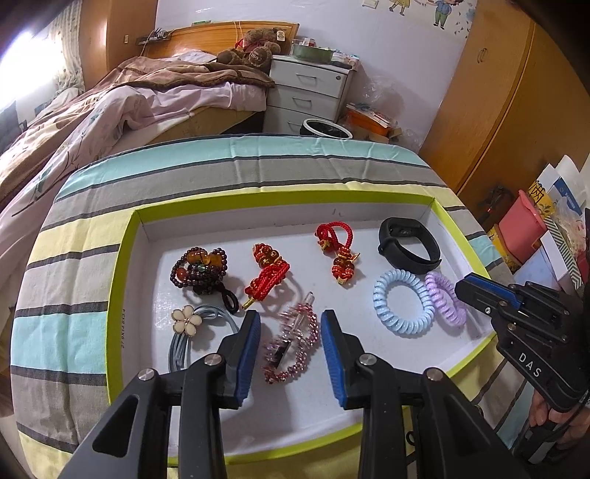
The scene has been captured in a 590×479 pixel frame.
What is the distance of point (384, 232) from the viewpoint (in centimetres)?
17.4

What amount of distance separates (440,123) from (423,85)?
296 mm

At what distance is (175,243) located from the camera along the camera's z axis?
151 millimetres

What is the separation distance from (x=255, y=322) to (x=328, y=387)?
5.7 cm

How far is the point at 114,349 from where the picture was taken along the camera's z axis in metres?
0.08

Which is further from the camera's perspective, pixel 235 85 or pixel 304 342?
pixel 235 85

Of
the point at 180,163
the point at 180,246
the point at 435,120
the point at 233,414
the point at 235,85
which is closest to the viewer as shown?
the point at 233,414

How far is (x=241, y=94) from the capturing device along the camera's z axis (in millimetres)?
783

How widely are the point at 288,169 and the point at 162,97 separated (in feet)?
2.29

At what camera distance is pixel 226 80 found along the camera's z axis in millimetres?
732

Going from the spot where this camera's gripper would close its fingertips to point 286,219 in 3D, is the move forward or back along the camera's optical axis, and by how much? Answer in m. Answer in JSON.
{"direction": "forward", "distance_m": 0.044}

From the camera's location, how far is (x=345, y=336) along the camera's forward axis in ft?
0.31

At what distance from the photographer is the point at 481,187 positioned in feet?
2.13

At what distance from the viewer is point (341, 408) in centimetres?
10.6

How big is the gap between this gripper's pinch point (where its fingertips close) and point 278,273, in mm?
27

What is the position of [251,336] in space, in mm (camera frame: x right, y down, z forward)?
(-18, 35, 96)

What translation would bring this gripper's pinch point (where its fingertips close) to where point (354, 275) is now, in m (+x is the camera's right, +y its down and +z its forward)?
(0.046, -0.022, 0.031)

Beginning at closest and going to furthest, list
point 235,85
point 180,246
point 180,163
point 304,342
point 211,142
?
point 304,342 < point 180,246 < point 180,163 < point 211,142 < point 235,85

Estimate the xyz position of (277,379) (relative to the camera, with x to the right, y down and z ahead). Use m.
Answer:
(-0.008, 0.065, 0.109)

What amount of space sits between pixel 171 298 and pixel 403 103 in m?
1.64

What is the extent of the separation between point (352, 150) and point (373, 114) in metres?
1.21

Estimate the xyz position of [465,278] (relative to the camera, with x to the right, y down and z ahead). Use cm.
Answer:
(14.1, 1.7, 14.4)

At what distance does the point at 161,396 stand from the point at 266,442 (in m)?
0.06

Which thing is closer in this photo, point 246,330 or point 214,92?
point 246,330

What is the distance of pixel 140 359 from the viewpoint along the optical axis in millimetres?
99

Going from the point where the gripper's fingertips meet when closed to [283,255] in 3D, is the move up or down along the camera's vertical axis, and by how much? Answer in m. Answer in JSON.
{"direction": "up", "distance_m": 0.036}

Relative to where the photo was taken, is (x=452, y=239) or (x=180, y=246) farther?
(x=452, y=239)
